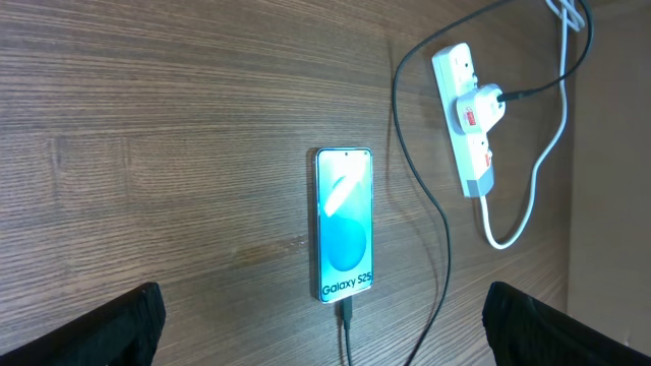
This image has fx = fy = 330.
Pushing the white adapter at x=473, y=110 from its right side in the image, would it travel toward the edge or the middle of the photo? The middle.
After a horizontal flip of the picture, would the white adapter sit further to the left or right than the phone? Left.
